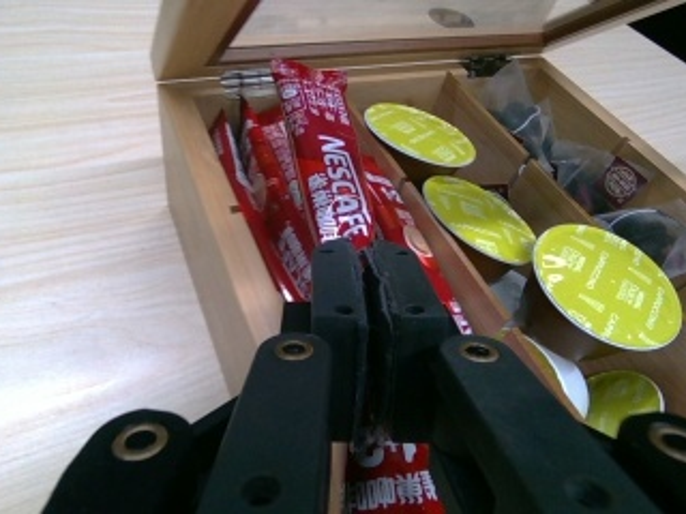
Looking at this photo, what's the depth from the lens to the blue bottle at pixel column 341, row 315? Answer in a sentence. This image doesn't seem to have a blue bottle in it.
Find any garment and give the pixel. I can't find the garment in this picture.
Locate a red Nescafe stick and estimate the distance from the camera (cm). column 329, row 170, 11 cm
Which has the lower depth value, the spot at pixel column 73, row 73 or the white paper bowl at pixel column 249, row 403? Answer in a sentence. I don't see any white paper bowl in this image.
